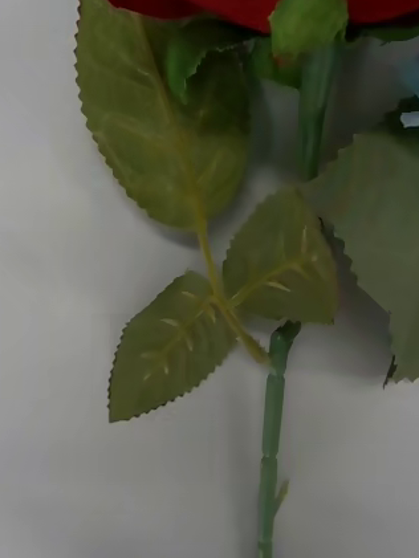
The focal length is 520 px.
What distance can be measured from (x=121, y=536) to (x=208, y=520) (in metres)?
0.03

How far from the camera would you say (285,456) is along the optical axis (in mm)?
171

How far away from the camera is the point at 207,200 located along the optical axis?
0.14 m

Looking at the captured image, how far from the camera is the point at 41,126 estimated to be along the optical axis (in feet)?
0.48

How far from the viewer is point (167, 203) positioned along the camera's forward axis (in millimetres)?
140

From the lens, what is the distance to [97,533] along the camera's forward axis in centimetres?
17.3

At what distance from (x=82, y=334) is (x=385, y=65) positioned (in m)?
0.12

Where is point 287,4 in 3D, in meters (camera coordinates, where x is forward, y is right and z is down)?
(0.083, 0.012, -0.042)

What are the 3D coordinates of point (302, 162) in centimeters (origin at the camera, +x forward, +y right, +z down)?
(13.3, 2.3, -2.9)

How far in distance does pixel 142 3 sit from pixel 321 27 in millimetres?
52

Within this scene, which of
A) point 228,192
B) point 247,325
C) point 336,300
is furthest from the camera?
point 247,325

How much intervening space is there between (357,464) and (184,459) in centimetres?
5.8

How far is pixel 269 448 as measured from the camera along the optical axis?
16.9 centimetres

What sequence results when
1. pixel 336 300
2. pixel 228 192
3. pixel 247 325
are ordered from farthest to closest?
pixel 247 325 > pixel 228 192 > pixel 336 300

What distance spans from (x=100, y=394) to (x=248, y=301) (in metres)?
0.06

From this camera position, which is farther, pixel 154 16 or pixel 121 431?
pixel 121 431

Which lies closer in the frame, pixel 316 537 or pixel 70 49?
pixel 70 49

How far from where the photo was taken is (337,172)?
4.58 inches

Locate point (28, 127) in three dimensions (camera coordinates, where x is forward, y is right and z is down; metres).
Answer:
(0.146, -0.050, -0.042)

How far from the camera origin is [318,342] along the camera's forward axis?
16.3 cm

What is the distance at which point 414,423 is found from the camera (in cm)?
17.1

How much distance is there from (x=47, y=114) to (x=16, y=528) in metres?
0.14

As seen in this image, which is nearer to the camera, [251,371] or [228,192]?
[228,192]
